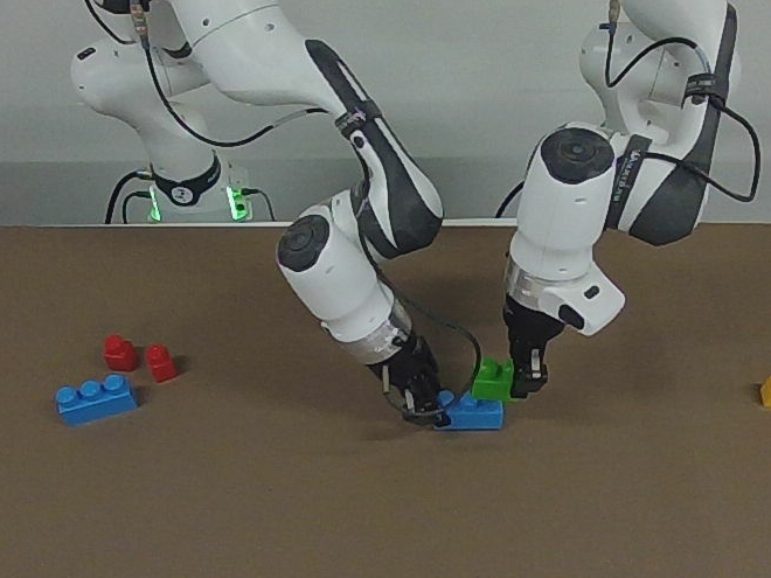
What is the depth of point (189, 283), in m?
1.16
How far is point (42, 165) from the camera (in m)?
1.86
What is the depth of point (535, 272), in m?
0.74
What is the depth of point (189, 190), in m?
1.28
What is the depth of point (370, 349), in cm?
84.4
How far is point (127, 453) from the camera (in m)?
0.98
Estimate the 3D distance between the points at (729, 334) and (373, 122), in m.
0.66
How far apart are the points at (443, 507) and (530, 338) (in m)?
0.27
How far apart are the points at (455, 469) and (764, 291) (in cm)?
60.9
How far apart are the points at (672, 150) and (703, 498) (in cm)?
47.0
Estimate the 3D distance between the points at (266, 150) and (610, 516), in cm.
135.6
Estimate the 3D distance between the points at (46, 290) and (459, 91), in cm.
108.0
